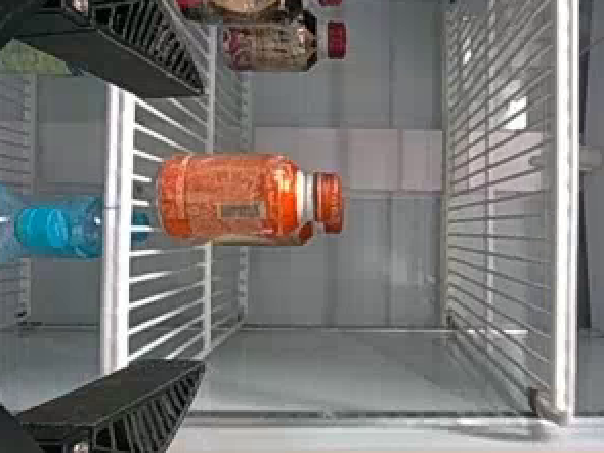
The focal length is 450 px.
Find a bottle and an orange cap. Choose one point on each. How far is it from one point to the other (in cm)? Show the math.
Bottle: pixel (236, 199), depth ≈ 31.1 cm
Orange cap: pixel (330, 187), depth ≈ 33.3 cm
Gap across the image ≈ 6.5 cm
Depth gap = 33.3 − 31.1 = 2.2 cm
Distance = √(gap across the image² + depth gap²) = √(6.5² + 2.2²) = 6.9 cm
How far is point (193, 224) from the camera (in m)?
0.32
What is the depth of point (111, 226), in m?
0.27
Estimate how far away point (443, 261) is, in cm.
61.6
